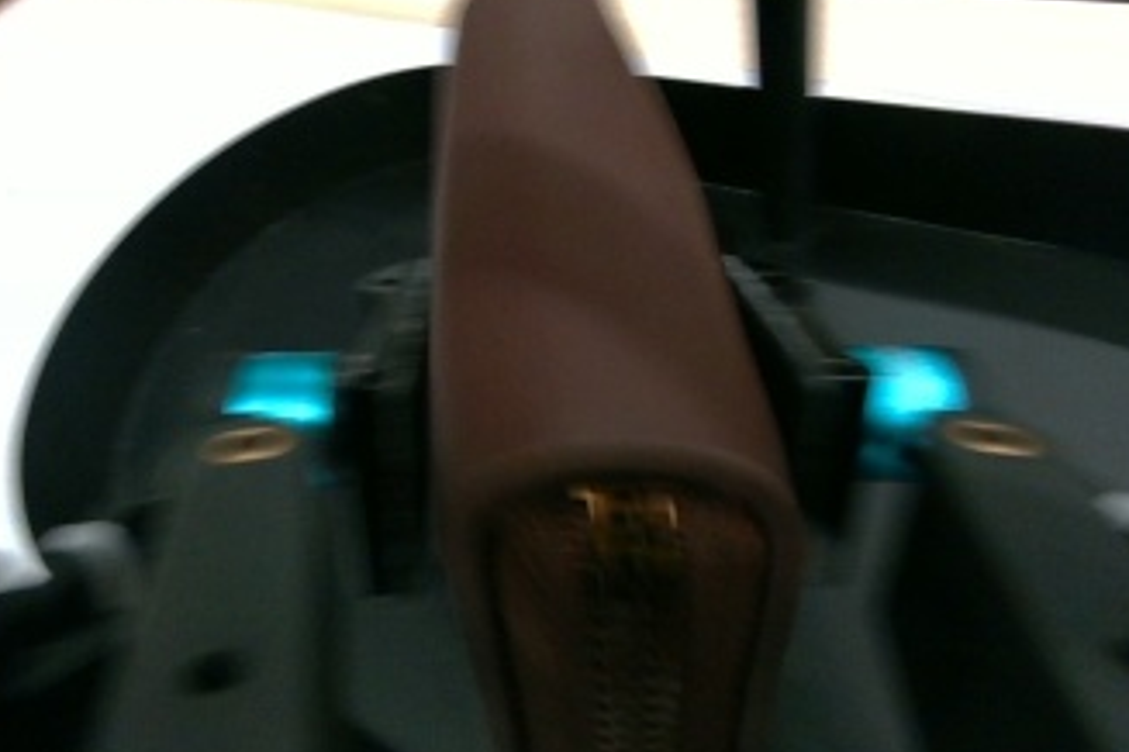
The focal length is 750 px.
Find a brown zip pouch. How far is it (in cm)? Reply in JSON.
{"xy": [623, 526], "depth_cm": 6.3}
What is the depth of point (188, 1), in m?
0.35
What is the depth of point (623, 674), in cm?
7.0
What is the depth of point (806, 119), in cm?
14.4
